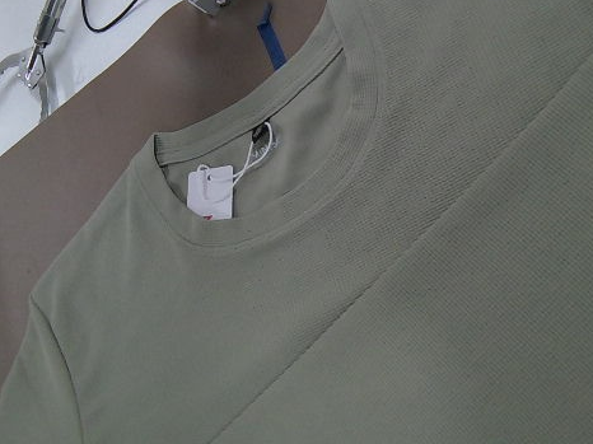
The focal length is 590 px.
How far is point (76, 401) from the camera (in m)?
0.44
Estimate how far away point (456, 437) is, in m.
0.30
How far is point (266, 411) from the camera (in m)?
0.36
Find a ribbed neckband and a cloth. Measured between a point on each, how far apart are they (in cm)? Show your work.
Ribbed neckband: at (342, 29), depth ≈ 36.4 cm
Cloth: at (438, 331), depth ≈ 31.2 cm
Difference in the image plane ≈ 18.4 cm
Depth difference = 36.4 − 31.2 = 5.2 cm
Distance = √(difference in the image plane² + depth difference²) = √(18.4² + 5.2²) = 19.1 cm
